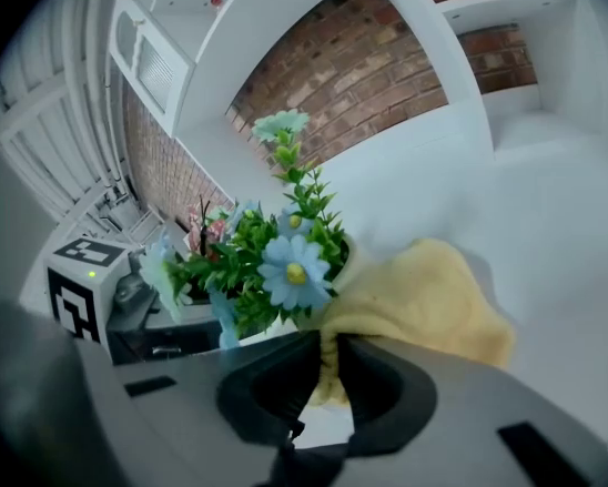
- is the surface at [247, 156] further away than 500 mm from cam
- Yes
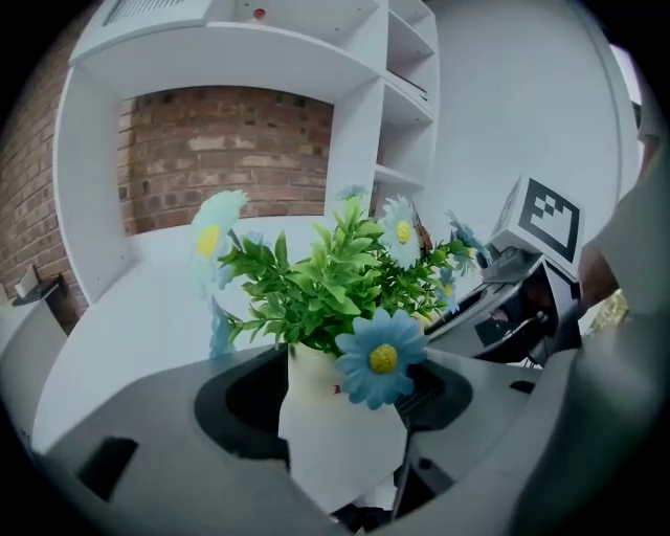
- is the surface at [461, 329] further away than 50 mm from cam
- Yes
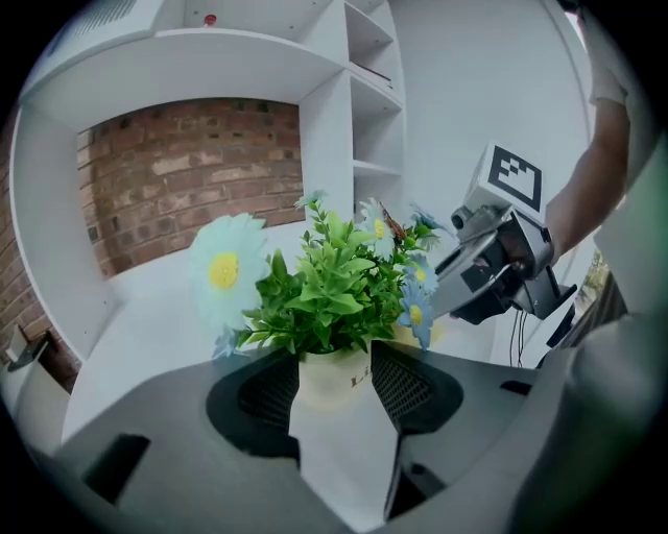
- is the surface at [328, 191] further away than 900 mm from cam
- No
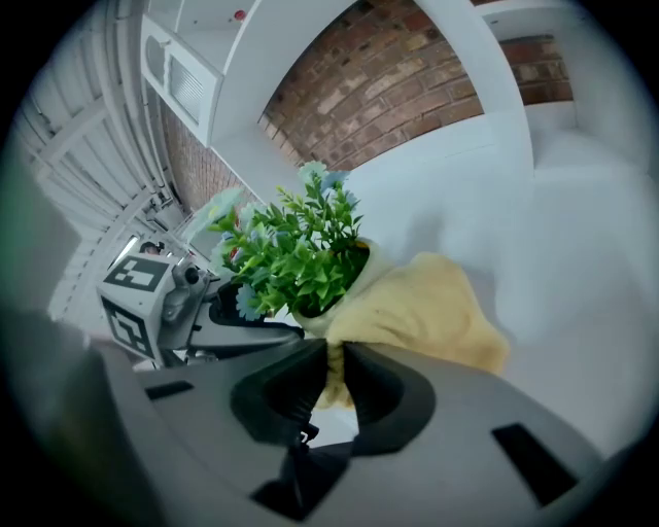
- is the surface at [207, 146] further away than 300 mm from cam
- Yes
